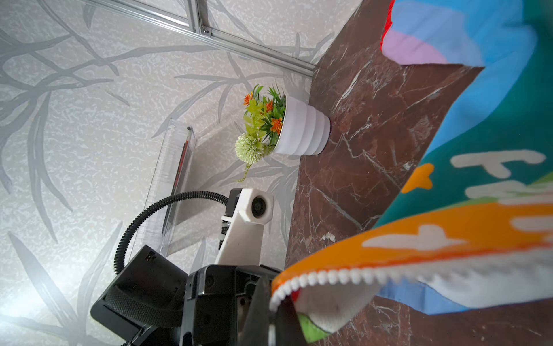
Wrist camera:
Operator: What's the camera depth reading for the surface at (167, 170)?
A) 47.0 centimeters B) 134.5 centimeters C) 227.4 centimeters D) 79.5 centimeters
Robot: A
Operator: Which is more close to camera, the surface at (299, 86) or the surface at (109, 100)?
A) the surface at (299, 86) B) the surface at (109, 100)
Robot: B
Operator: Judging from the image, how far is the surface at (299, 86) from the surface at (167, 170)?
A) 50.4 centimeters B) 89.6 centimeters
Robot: A
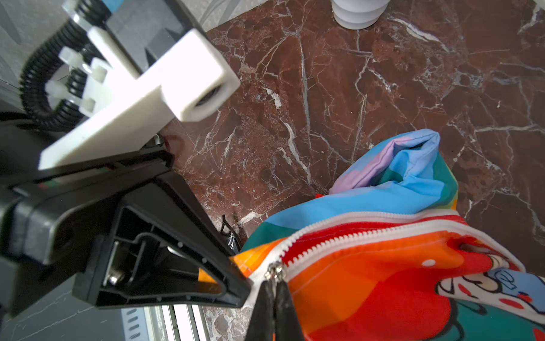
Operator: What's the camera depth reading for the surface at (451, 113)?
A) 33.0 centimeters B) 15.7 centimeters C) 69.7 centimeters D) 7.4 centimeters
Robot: A
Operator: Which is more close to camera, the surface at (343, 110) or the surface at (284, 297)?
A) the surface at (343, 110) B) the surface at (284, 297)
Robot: B
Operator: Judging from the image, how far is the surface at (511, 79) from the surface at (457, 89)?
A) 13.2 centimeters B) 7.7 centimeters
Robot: B
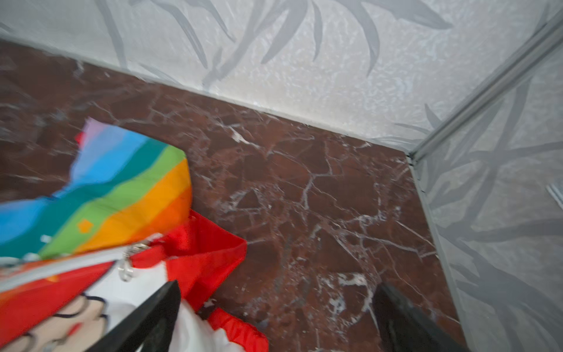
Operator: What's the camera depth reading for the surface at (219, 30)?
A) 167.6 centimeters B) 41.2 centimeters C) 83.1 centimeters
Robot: B
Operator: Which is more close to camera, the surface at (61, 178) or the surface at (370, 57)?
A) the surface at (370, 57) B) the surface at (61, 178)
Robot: B
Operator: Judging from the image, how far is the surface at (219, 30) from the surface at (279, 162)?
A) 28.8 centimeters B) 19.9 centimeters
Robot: A
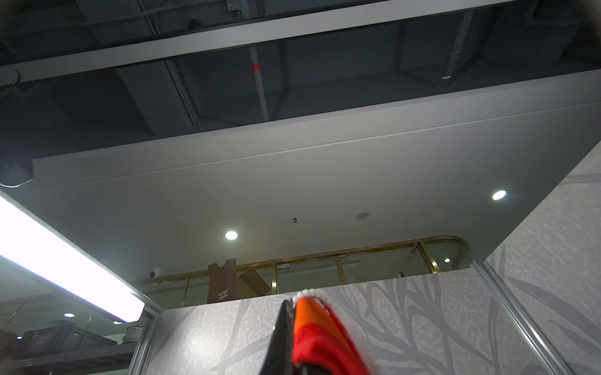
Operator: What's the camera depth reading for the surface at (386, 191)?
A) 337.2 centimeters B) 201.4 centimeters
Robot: B
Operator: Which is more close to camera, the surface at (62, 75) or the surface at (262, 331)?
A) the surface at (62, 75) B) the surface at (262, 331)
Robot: B
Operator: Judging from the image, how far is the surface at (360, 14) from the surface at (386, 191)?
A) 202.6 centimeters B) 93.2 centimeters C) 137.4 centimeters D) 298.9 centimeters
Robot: C
